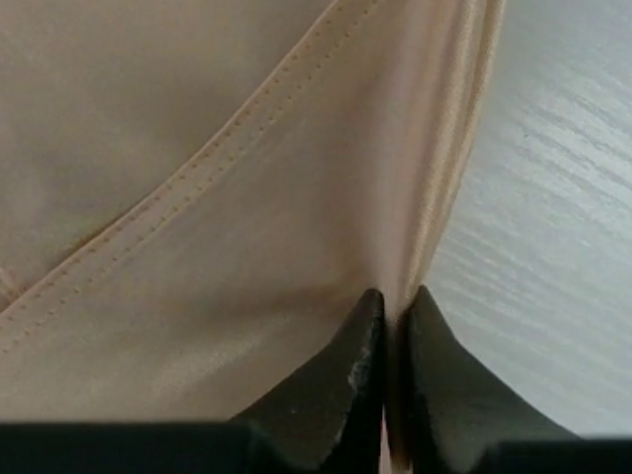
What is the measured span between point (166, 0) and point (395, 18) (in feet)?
0.156

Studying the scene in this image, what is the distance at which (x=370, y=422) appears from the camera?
11.2 centimetres

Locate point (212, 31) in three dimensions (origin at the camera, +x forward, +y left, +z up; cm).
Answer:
(14.7, 2.1, 4.2)

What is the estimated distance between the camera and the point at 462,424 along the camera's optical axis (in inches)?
3.15

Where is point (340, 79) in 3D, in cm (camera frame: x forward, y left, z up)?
(15.1, -0.5, 3.4)

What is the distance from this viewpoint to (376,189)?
0.156 metres

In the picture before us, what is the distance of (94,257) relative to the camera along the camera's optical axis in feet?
0.508

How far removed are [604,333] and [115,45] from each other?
0.128m

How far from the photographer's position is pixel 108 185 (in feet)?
0.501

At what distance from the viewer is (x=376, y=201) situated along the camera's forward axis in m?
0.156

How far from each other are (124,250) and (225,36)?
0.050 meters

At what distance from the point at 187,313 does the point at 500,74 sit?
3.43 inches

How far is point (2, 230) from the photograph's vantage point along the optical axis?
6.02 inches

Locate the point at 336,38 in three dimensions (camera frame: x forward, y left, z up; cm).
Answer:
(15.0, -0.5, 4.2)

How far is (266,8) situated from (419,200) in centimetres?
5.2

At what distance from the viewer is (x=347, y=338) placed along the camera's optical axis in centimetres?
11.6

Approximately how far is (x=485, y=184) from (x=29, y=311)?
103 mm

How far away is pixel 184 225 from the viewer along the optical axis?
15.4cm
